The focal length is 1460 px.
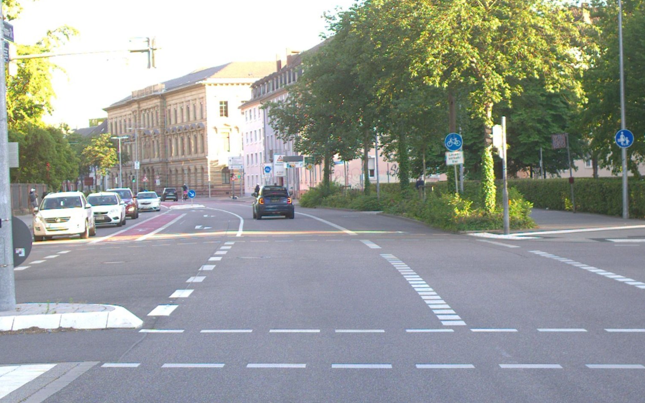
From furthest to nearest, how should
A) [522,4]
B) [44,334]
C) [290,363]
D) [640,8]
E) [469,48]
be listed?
[640,8]
[522,4]
[469,48]
[44,334]
[290,363]

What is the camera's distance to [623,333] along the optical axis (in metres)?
15.0

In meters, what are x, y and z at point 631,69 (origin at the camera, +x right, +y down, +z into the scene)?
(10.97, -4.69, 51.63)

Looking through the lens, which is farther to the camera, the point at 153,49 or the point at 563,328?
the point at 153,49

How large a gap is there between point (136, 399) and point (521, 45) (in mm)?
35108

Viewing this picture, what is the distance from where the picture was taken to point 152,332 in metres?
15.0

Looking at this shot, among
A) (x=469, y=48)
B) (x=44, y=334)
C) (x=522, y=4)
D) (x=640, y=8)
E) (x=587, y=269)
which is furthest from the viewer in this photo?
(x=640, y=8)

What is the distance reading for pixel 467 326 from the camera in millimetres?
15682

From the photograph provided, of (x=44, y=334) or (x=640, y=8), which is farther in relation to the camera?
(x=640, y=8)

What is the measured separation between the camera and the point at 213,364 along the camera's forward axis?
488 inches

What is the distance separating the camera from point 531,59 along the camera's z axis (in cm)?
4362

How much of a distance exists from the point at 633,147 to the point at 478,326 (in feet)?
107

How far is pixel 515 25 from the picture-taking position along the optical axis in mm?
41620

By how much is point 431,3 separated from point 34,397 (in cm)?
3295

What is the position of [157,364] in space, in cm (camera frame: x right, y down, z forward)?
(-141, 138, 1241)

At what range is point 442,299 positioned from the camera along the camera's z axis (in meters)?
19.2

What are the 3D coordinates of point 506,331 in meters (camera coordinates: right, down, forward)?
(1.91, 1.35, 15.10)

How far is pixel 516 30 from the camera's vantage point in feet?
142

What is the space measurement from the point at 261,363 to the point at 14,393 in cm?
250

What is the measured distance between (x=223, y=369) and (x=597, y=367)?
3128 mm

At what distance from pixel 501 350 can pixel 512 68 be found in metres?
30.8

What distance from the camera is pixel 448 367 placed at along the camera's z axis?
39.9ft

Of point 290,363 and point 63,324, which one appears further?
point 63,324
